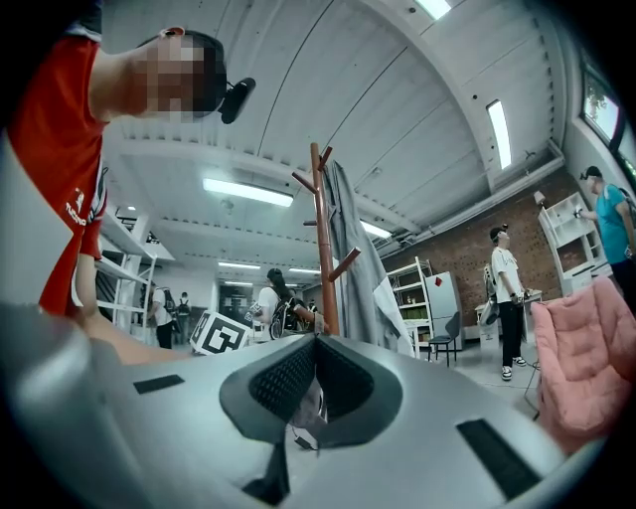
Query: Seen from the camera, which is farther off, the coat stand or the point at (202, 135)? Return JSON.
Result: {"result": "point at (202, 135)"}
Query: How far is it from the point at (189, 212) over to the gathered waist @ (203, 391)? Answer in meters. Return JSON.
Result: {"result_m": null}
